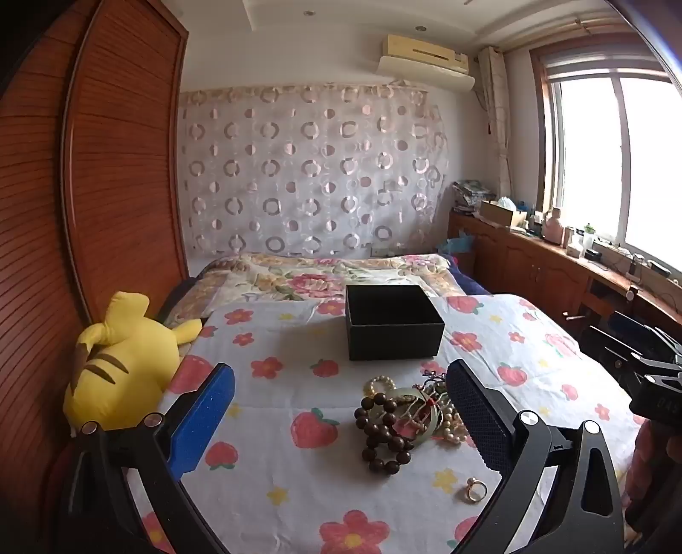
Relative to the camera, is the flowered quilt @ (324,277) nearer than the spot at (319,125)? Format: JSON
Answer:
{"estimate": true}
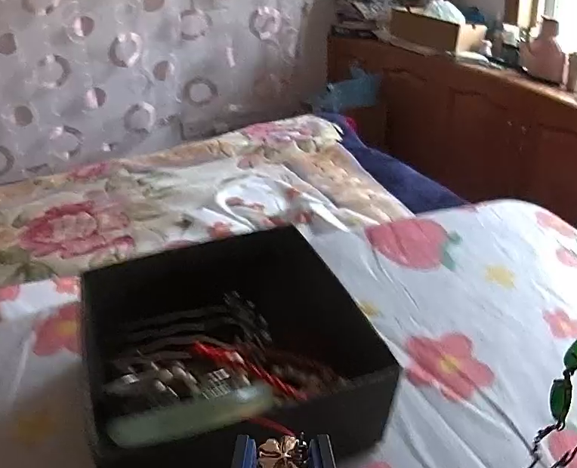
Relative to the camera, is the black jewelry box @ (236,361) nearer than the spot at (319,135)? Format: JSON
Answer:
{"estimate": true}
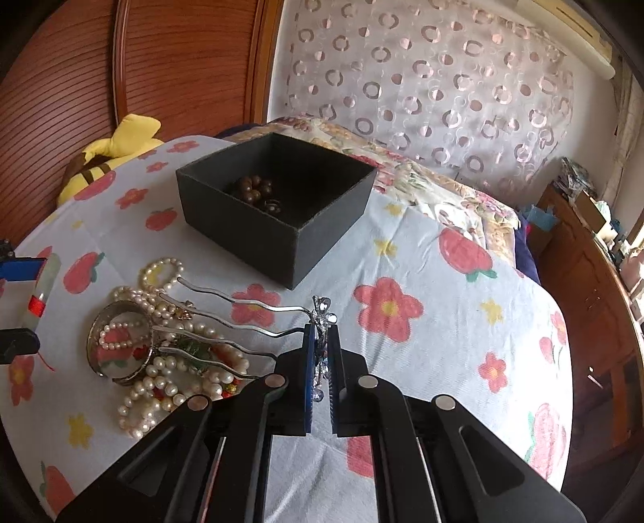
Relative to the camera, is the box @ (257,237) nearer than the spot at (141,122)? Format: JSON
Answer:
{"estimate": true}
